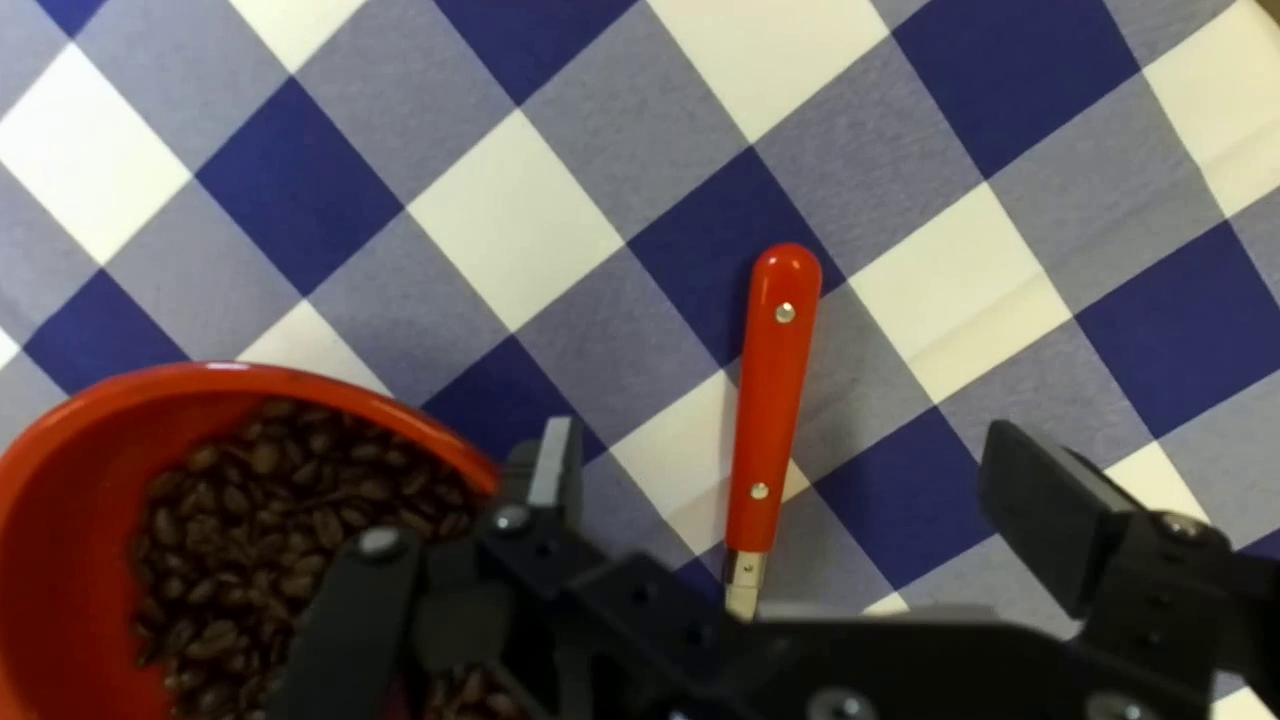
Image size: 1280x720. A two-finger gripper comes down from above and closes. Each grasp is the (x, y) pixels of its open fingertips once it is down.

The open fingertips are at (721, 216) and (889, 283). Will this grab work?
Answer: No

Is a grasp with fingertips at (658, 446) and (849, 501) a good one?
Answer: Yes

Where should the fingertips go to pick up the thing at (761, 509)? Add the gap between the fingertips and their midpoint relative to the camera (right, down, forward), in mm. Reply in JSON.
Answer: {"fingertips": [[693, 425], [828, 441]], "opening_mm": 39, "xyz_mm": [35, 21, 210]}

